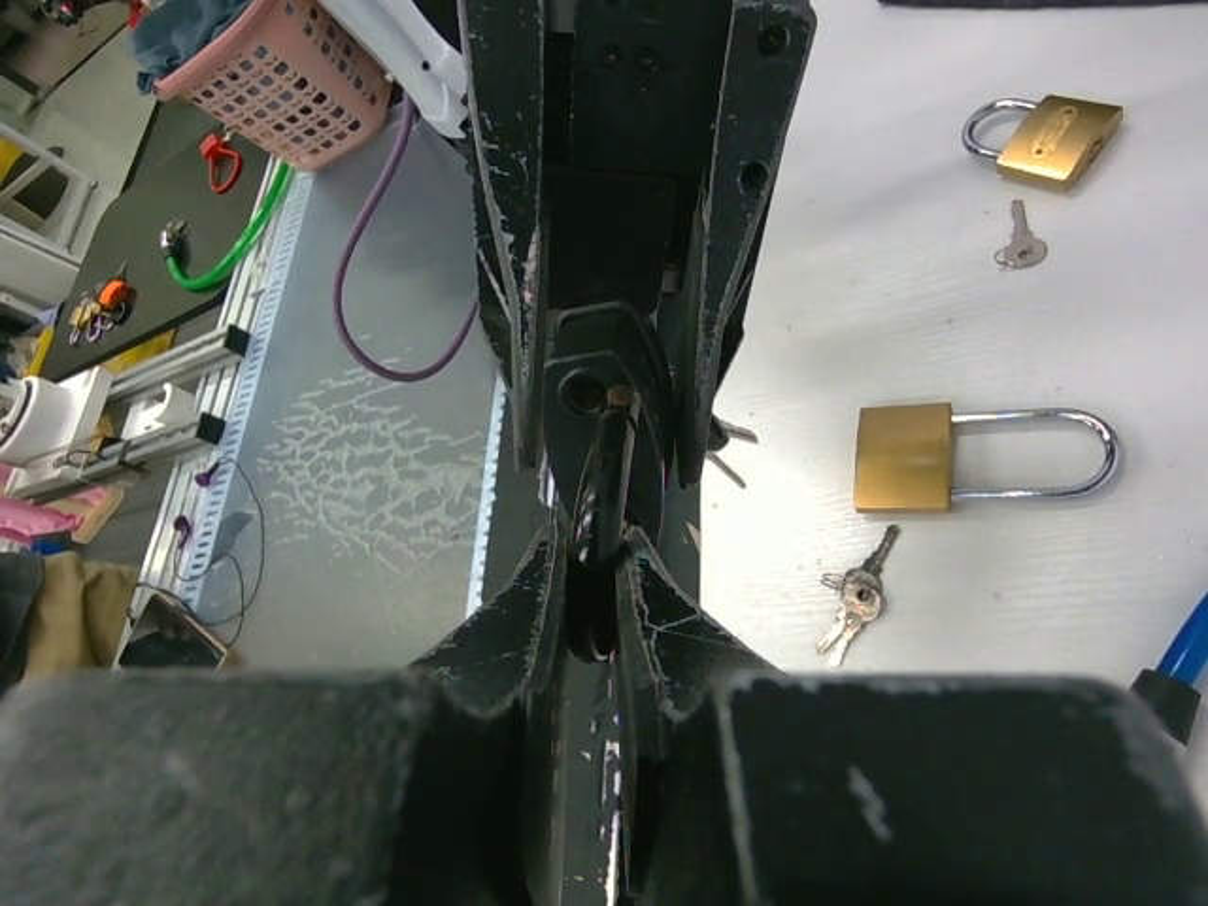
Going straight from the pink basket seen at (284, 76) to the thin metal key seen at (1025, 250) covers 70 cm.
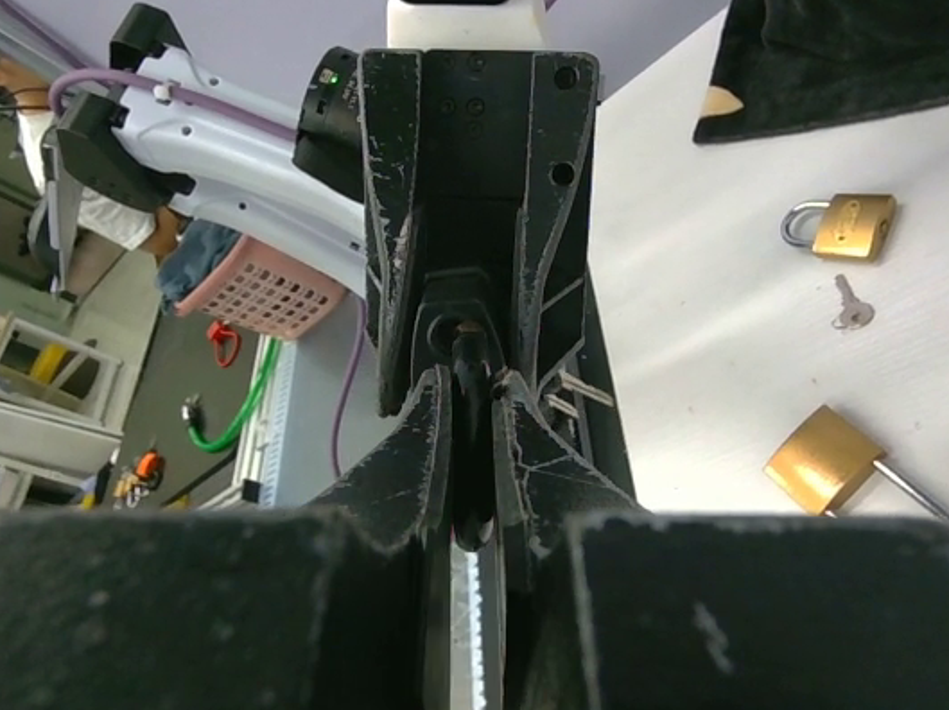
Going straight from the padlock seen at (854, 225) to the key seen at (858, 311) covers 6 cm.
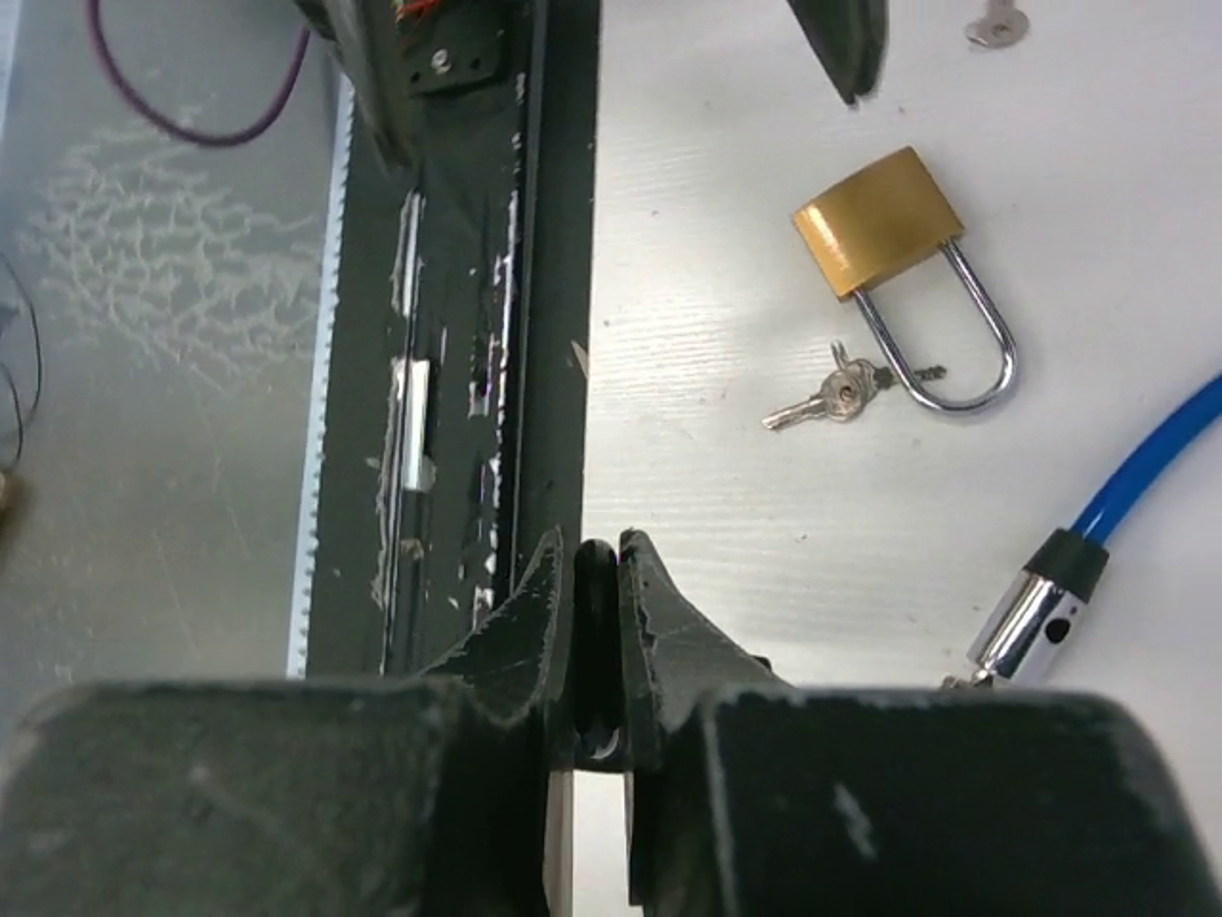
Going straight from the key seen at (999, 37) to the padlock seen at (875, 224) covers 10 cm.
